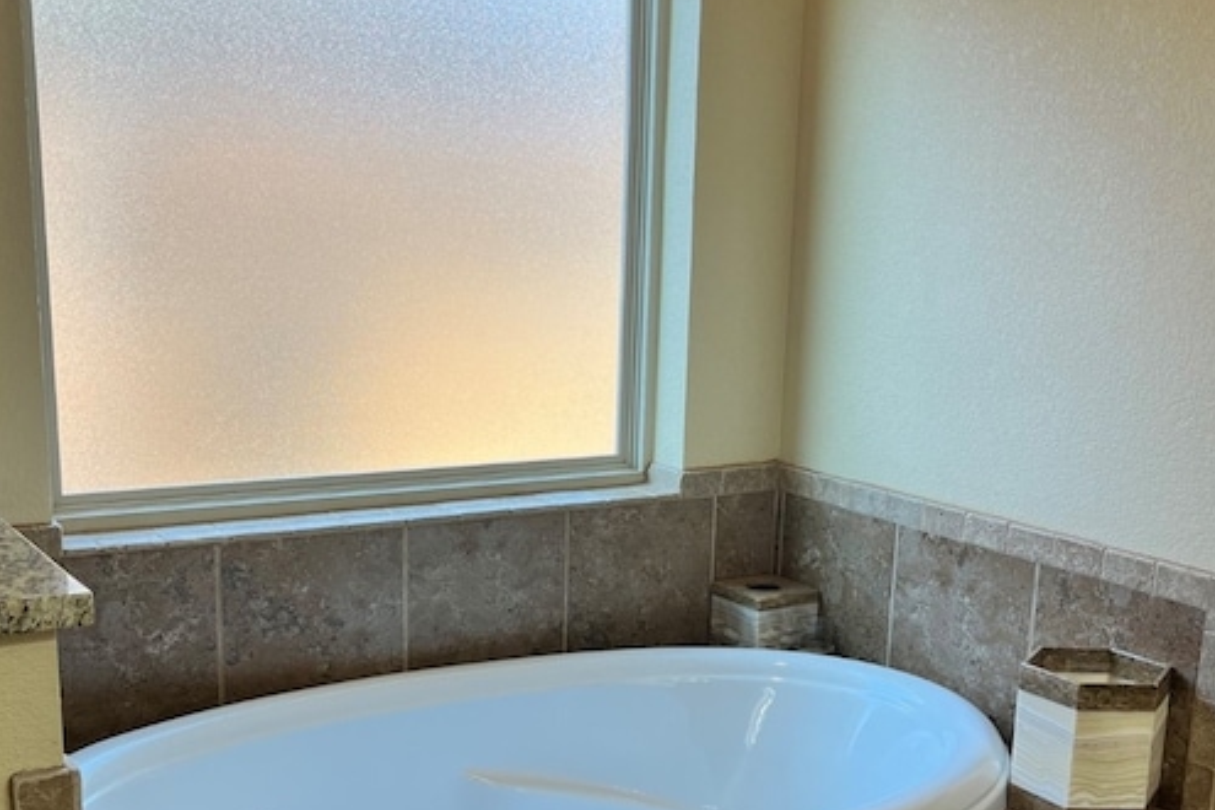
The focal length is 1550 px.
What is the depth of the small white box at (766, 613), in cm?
297.9
